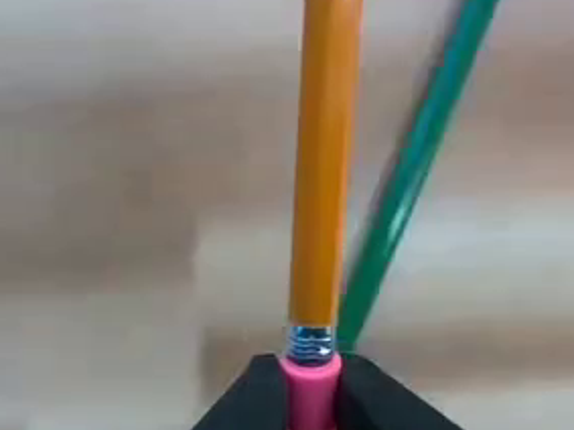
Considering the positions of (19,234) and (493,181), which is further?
(493,181)

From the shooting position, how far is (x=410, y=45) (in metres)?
0.158

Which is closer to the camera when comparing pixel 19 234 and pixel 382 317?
pixel 19 234

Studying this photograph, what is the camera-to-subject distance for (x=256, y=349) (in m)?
0.154

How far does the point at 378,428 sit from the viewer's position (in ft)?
0.255

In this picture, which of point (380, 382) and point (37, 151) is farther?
point (37, 151)

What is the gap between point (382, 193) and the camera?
15.8 cm

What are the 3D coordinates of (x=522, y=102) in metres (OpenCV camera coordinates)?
(0.057, -0.027, 0.165)

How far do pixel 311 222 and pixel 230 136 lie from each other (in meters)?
0.061

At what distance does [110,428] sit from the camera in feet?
0.484

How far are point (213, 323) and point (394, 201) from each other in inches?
2.02

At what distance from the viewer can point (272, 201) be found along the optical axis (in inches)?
6.00

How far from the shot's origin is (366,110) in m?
0.156

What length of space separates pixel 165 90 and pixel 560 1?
9.7cm

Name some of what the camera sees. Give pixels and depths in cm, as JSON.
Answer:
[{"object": "dark green pencil", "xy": [422, 171], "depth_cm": 15.9}, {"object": "orange pencil", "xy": [329, 108], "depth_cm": 9.0}]

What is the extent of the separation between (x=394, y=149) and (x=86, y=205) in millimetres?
72

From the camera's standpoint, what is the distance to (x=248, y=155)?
0.493 feet

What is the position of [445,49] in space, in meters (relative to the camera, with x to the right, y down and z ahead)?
(0.037, -0.038, 0.159)
